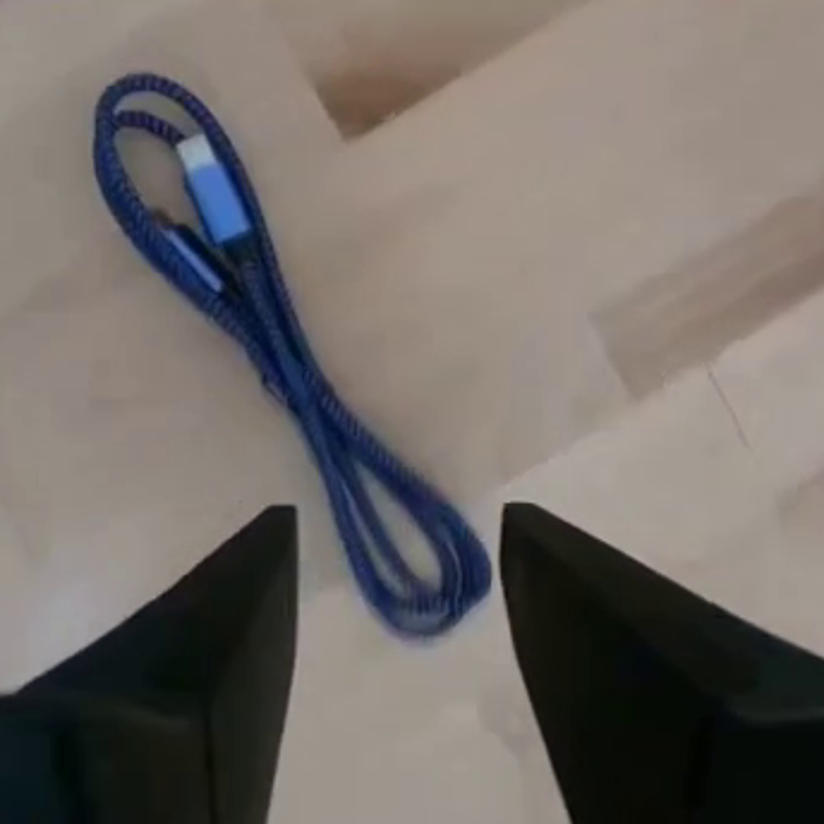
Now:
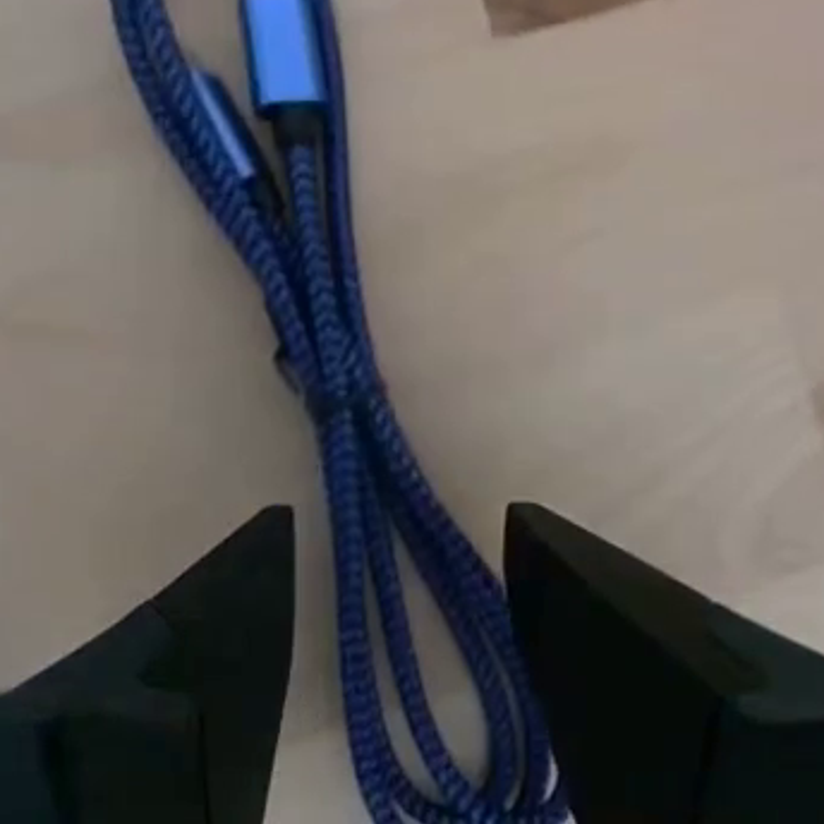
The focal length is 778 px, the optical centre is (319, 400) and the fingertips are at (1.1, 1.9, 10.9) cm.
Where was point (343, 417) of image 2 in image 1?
[310, 413]
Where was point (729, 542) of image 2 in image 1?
[552, 420]
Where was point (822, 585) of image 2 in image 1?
[615, 431]
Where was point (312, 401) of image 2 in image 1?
[291, 404]
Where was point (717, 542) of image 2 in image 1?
[545, 422]
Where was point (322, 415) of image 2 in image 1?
[298, 411]
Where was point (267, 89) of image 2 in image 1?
[216, 233]
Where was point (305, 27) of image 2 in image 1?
[231, 187]
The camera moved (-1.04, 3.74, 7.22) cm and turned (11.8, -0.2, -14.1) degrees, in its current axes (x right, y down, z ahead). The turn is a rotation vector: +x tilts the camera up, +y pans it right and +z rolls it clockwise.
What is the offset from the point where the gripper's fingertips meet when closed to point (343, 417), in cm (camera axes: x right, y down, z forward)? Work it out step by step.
Same point in image 1: (310, 413)
Lens distortion: small
Corrected for the turn = (310, 413) rotated by (-11.8, 0.2, 14.1) degrees = (290, 572)
Shift in y = 572 - 417 = 155 px
Pixels from centre = 572 - 400 = 172 px
Depth = (focal length * move down - pixels from centre * move ahead) / shift = (778 * 3.74 - 172 * 7.22) / 155 = (2909.72 - 1241.84) / 155 = 1667.88 / 155 = 10.8 cm
Right of the camera = (x - centre x) * depth / focal length = (343 - 319) * 10.8 / 778 = 0.3 cm
Down from the camera = (y - centre y) * depth / focal length = (417 - 400) * 10.8 / 778 = 0.2 cm
From the fingertips = (right, down, depth) - fingertips = (0.3, 0.2, 10.8) - (1.1, 1.9, 10.9) = (-0.8, -1.7, -0.1) cm
Between the fingers? maybe
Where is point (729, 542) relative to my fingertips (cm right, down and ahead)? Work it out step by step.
Same point in image 1: (552, 420)
Lens distortion: small
Corrected for the turn = (552, 420) rotated by (-11.8, 0.2, 14.1) degrees = (531, 641)
Shift in x = 531 - 729 = -198 px
Pixels from centre = 531 - 319 = 212 px
Depth = (focal length * move right - pixels from centre * move ahead) / shift = (778 * (-1.04) - 212 * 7.22) / (-198) = (-809.12 - 1530.64) / (-198) = -2339.76 / (-198) = 11.8 cm
Right of the camera = (x - centre x) * depth / focal length = (729 - 319) * 11.8 / 778 = 6.2 cm
Down from the camera = (y - centre y) * depth / focal length = (542 - 400) * 11.8 / 778 = 2.2 cm
From the fingertips = (right, down, depth) - fingertips = (6.2, 2.2, 11.8) - (1.1, 1.9, 10.9) = (5.1, 0.3, 0.9) cm
Between the fingers? no
